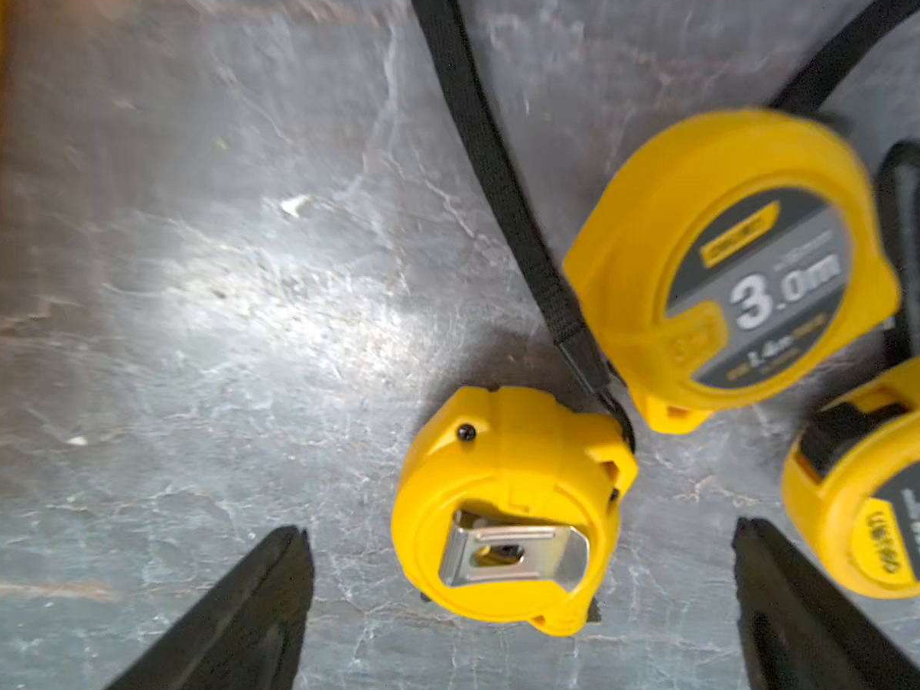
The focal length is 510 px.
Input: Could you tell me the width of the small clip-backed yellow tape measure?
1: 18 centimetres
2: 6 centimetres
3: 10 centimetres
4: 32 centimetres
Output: 2
